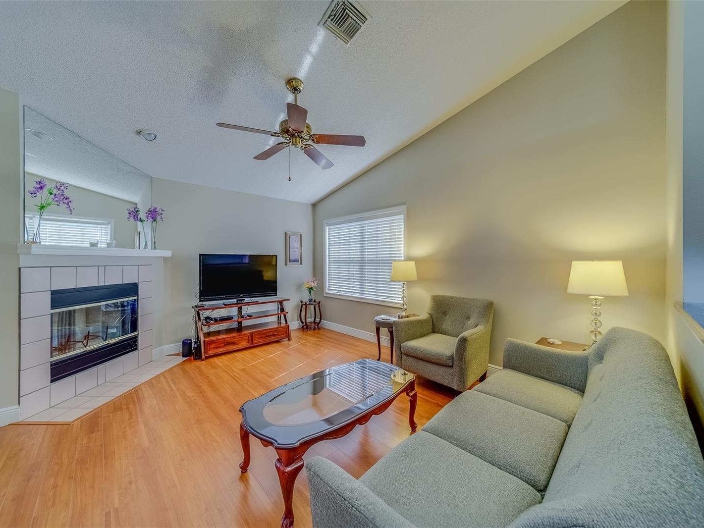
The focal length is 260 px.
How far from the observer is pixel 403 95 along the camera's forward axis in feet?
8.73

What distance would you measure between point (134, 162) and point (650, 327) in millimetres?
5346

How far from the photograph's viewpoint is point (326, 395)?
6.41ft

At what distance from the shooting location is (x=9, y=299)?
2.21 m

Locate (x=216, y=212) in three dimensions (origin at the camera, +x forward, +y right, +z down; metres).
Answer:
(4.13, -2.03, -0.78)

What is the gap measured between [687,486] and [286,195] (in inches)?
192

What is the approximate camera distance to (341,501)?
2.49 feet

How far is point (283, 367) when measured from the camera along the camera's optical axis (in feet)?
10.6

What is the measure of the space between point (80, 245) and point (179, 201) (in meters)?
1.29

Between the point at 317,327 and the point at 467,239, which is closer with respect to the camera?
the point at 467,239

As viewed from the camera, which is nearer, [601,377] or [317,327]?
[601,377]

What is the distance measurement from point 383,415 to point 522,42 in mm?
3437

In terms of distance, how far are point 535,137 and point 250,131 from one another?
103 inches

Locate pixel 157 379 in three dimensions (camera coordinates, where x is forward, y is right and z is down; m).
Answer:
(3.02, -2.13, 1.27)

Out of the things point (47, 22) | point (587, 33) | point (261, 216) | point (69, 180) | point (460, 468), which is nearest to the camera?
point (460, 468)

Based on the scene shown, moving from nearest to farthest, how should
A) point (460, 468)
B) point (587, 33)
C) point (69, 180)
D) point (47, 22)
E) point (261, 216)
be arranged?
1. point (460, 468)
2. point (47, 22)
3. point (587, 33)
4. point (69, 180)
5. point (261, 216)

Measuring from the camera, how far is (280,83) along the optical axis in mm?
2327

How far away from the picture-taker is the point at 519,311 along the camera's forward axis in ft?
8.60

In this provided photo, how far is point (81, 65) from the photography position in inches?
78.5

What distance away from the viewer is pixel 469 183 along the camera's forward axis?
9.79ft

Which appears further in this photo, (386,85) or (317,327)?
(317,327)

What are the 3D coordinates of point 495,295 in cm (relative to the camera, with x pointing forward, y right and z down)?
(279, 157, 34)

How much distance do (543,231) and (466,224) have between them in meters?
0.77
